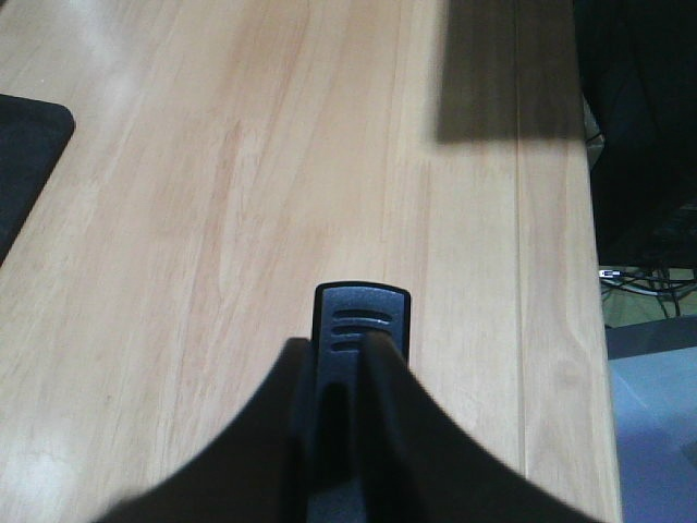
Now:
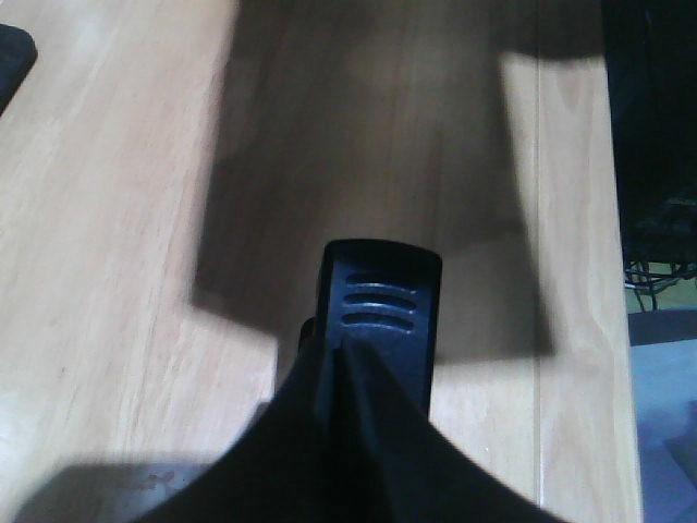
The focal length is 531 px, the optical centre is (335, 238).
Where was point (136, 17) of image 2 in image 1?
[158, 86]
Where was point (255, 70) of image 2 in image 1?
[262, 126]
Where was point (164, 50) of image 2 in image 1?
[184, 114]
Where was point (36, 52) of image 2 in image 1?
[74, 124]
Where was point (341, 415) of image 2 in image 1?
on the gripper
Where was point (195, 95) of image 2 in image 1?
[211, 152]
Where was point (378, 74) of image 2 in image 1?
[371, 122]
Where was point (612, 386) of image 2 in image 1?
[590, 394]
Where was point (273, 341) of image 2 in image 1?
hidden
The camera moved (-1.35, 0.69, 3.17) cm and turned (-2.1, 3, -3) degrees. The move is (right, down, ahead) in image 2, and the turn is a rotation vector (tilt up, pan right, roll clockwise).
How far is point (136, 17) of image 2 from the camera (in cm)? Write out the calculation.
Same point in image 1: (158, 86)
Lens distortion: small
Without the rotation = (158, 86) rotated by (2.1, -3, 3) degrees = (133, 51)
Shift in y = 51 - 17 = 34 px
Pixels from centre = 51 - 238 = -187 px
Depth = (focal length * move down - pixels from centre * move ahead) / shift = (531 * 0.69 - (-187) * 3.17) / 34 = (366.39 - (-592.79)) / 34 = 959.18 / 34 = 28.2 cm
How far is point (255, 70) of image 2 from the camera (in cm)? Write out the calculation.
Same point in image 1: (262, 126)
Lens distortion: small
Without the rotation = (262, 126) rotated by (2.1, -3, 3) degrees = (239, 100)
Shift in y = 100 - 70 = 30 px
Pixels from centre = 100 - 238 = -138 px
Depth = (focal length * move down - pixels from centre * move ahead) / shift = (531 * 0.69 - (-138) * 3.17) / 30 = (366.39 - (-437.46)) / 30 = 803.85 / 30 = 26.8 cm
